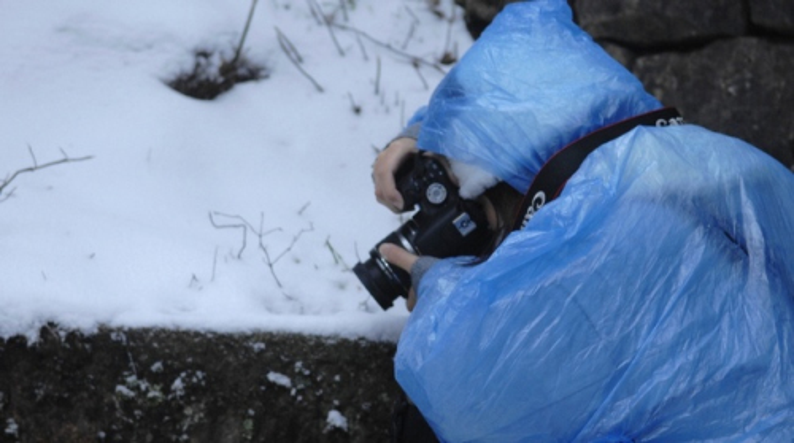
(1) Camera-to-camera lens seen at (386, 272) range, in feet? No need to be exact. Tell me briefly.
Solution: Around 8 ft.
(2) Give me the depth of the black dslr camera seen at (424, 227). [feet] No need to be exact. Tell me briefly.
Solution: About 8 ft from the camera.
